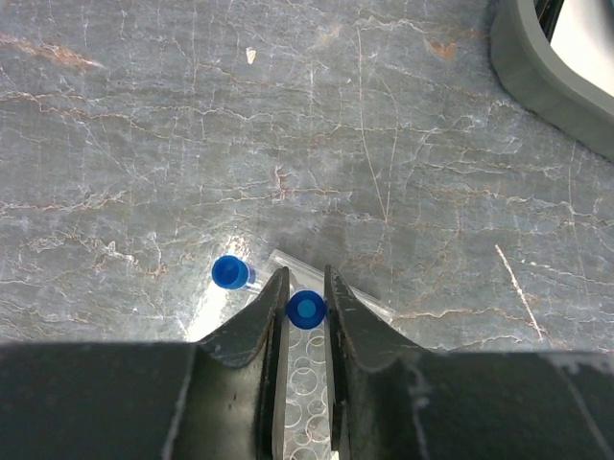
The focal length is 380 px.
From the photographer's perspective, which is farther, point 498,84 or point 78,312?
point 498,84

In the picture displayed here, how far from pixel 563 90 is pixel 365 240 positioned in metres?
0.13

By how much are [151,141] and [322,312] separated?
0.17 m

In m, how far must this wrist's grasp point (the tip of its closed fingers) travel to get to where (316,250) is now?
0.09

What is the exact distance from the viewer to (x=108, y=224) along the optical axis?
22.9 centimetres

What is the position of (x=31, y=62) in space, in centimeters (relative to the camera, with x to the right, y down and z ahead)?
(-17.4, -10.5, 23.0)

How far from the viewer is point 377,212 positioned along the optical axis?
9.44 inches

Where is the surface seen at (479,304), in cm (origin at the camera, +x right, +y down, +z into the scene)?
(10.8, 4.7, 24.1)

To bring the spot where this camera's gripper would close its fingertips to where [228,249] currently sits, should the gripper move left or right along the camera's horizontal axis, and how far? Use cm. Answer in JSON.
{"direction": "left", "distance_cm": 5.0}

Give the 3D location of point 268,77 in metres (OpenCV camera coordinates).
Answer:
(-0.028, -0.099, 0.239)

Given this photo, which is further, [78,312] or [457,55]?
[457,55]

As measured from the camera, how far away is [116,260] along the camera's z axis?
22.9cm

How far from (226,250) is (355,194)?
88 mm

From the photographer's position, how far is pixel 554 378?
0.106ft

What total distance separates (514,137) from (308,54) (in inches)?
5.77

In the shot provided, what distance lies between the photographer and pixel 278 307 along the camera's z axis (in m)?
0.11

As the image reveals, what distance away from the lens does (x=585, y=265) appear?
24.7 cm

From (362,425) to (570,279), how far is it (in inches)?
9.79

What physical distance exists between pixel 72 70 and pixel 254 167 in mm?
128

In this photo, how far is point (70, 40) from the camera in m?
0.23

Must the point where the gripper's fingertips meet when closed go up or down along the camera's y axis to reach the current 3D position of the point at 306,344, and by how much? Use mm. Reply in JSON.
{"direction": "down", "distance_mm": 51}

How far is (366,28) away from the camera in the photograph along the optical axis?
9.62 inches

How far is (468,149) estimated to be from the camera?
0.805 ft

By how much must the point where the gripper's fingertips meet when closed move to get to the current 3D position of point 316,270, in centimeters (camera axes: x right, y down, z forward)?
(0.4, 0.6, 8.5)
